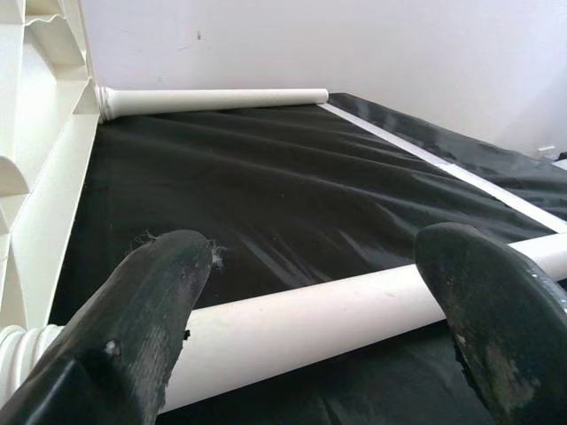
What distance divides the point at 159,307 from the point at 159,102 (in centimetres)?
63.7

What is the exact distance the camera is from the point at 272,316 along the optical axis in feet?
0.62

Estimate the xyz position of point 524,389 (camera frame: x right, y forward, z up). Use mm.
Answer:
(42, 63, -32)

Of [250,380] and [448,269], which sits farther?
[250,380]

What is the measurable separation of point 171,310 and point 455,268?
63mm

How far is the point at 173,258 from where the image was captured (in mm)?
78

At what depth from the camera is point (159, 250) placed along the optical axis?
3.06 inches

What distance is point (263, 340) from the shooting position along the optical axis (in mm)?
180

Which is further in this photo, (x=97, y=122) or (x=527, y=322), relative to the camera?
(x=97, y=122)

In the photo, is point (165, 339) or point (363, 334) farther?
point (363, 334)

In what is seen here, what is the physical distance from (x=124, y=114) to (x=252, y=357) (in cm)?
56.5

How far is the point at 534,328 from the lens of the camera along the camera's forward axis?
2.39 inches

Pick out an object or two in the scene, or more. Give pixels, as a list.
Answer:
- white round table leg (310, 323)

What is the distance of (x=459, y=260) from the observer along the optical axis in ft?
0.27

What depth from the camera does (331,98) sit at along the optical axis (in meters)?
0.82

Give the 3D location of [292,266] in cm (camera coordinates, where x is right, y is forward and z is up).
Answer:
(0.7, 31.6, -5.1)

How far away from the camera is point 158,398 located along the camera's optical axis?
6.9cm

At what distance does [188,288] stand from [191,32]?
2.128 ft
